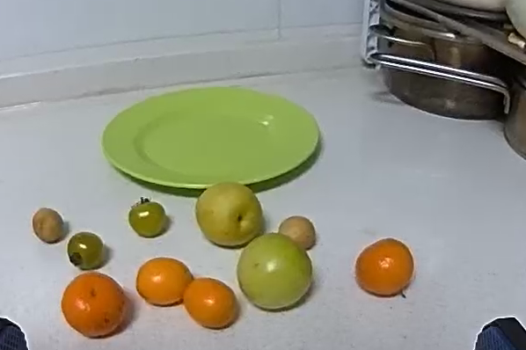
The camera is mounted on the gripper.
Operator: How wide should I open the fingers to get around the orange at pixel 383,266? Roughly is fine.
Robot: approximately 4 centimeters
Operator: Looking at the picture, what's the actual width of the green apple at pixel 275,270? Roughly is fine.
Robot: approximately 5 centimeters
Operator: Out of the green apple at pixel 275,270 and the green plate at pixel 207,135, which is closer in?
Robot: the green apple
